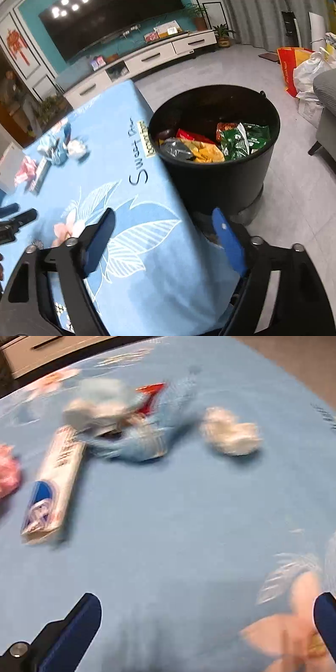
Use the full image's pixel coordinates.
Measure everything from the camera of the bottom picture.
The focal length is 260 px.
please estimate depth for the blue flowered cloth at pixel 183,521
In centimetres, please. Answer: It's 20.6 centimetres away.
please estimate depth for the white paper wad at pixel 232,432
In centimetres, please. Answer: It's 22.0 centimetres away.
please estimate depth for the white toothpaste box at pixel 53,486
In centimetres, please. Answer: It's 20.4 centimetres away.
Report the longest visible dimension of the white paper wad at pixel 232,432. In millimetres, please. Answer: Maybe 56 millimetres.
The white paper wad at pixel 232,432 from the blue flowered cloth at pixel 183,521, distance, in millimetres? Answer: It comes to 89 millimetres.
